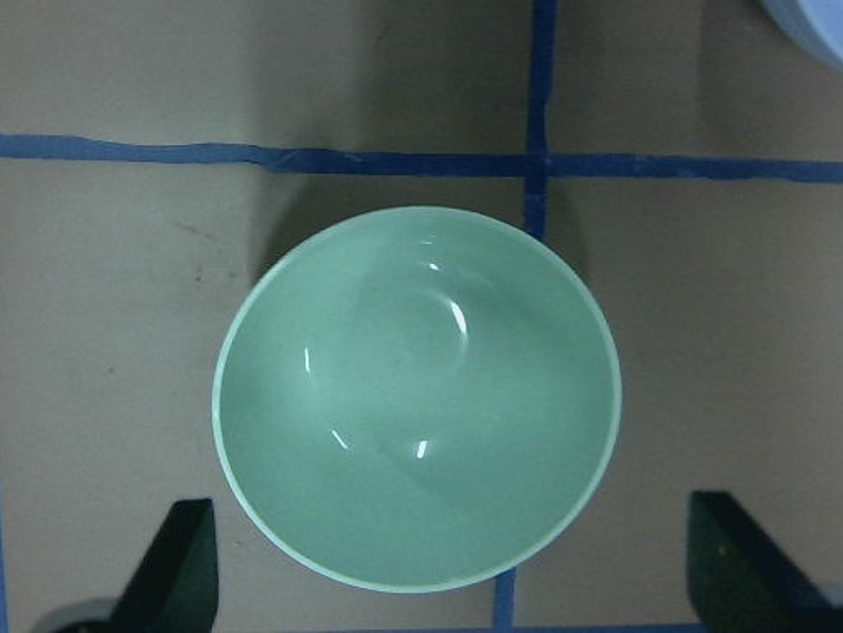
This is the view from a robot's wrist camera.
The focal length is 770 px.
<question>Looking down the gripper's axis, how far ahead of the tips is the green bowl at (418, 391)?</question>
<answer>187mm</answer>
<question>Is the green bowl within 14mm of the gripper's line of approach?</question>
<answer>No</answer>
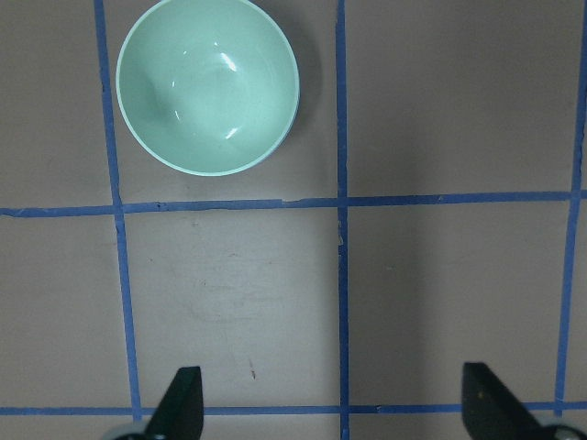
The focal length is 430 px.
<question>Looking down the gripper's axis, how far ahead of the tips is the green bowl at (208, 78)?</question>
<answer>284mm</answer>
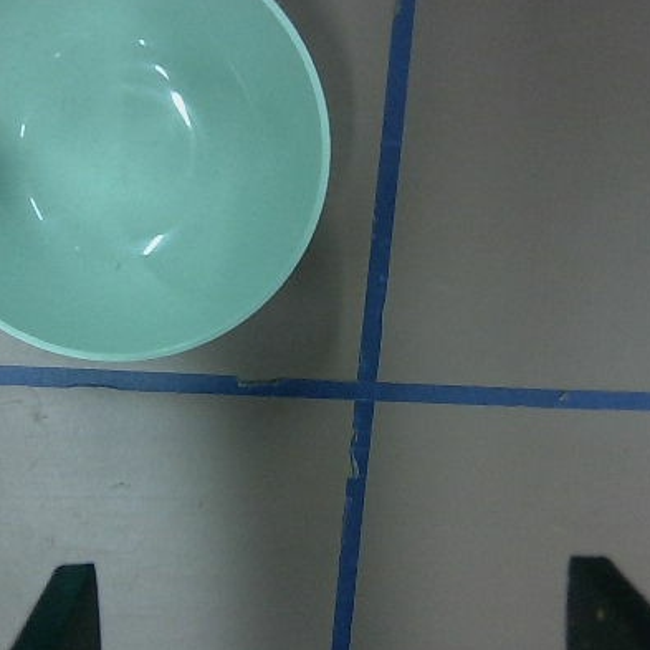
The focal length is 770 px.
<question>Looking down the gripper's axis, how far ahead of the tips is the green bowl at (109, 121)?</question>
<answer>192mm</answer>
